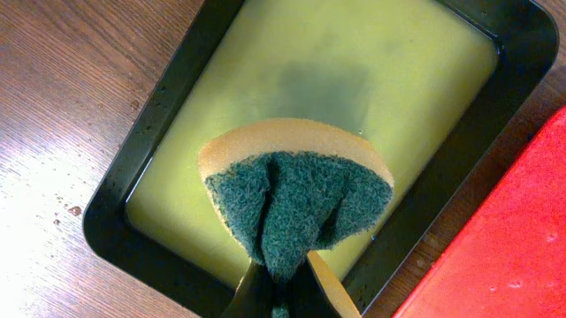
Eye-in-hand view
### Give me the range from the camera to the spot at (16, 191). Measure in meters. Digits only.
0.220

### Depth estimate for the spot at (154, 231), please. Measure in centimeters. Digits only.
22.0

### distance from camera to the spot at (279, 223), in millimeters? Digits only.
70

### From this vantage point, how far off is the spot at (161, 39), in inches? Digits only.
8.0

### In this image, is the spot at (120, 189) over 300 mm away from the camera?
Nope.

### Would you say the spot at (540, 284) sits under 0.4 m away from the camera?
Yep.

